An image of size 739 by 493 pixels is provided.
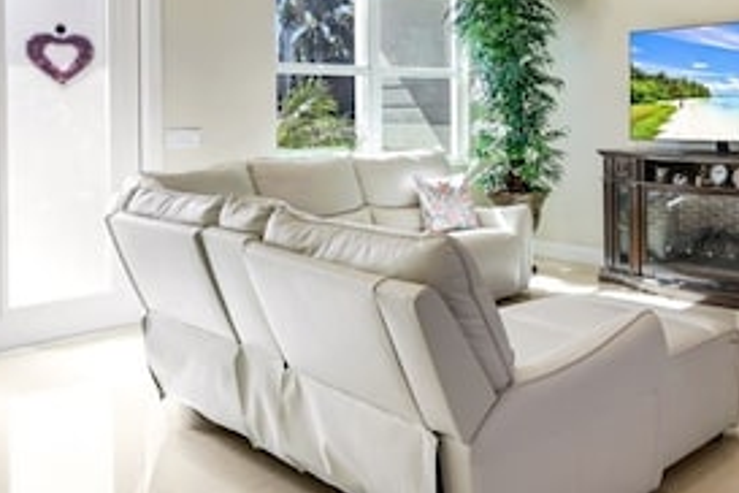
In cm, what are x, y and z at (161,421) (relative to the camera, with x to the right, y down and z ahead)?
(-82, 69, 365)

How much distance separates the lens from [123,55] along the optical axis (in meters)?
4.76

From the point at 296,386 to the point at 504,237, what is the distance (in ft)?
8.19

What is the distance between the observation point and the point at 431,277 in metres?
2.01

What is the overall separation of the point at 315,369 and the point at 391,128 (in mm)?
3649

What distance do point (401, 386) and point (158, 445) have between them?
154 centimetres

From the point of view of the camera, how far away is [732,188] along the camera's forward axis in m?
4.57

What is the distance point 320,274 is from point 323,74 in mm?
3582

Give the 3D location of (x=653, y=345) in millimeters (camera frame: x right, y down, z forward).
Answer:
(896, 313, 2425)

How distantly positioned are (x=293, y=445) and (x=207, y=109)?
2787mm

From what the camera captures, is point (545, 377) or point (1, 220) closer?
point (545, 377)

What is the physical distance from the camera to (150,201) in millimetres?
3285

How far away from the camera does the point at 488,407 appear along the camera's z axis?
2086 mm

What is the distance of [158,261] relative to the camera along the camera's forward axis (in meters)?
3.20

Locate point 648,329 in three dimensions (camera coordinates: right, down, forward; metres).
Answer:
(0.88, 0.26, 2.42)

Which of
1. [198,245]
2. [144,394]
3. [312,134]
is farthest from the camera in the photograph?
[312,134]

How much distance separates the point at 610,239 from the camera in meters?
5.43

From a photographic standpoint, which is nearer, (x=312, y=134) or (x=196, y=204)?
(x=196, y=204)

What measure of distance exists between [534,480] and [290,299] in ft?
2.81

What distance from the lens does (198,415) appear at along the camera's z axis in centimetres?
366

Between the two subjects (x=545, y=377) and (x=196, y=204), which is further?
(x=196, y=204)

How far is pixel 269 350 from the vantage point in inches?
112

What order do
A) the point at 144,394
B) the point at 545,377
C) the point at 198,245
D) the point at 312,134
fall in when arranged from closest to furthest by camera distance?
the point at 545,377 → the point at 198,245 → the point at 144,394 → the point at 312,134
